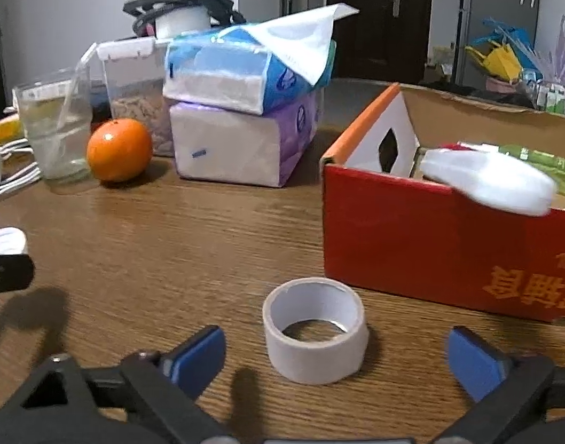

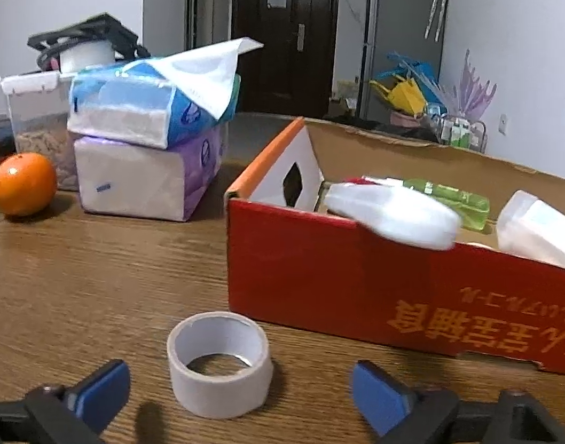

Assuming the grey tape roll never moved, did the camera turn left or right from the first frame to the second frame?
Right.
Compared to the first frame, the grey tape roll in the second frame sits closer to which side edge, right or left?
Left.
